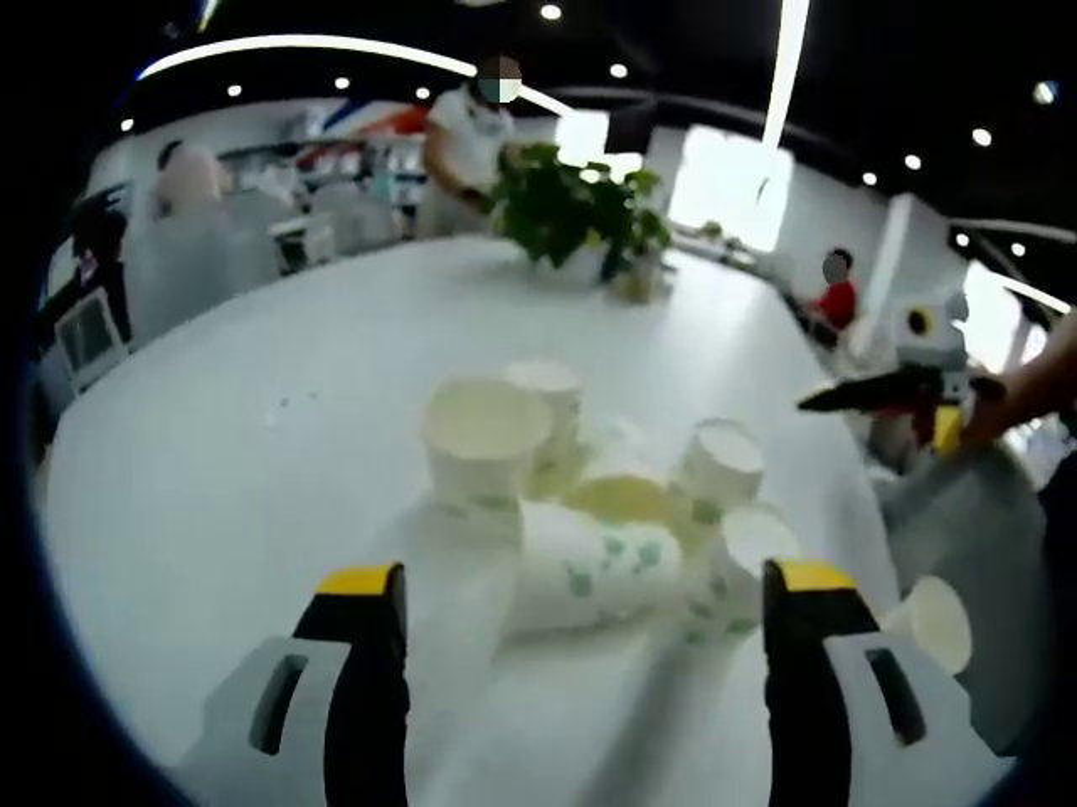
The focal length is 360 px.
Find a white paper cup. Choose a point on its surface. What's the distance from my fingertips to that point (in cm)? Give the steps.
Where the fingertips would meet: at (568, 551), depth ≈ 12.4 cm
White paper cup: at (483, 427), depth ≈ 18.7 cm
Ahead = object depth − fingertip depth = 18.7 − 12.4 = 6.3 cm
Right of the fingertips ≈ -4.6 cm
Down from the fingertips ≈ -4.3 cm
Straight-line distance = √(ahead² + right² + down²) = √(6.3² + (-4.6)² + (-4.3)²) = 8.9 cm
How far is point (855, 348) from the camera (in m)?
3.56
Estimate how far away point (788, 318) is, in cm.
97.4
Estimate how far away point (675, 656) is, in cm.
16.7
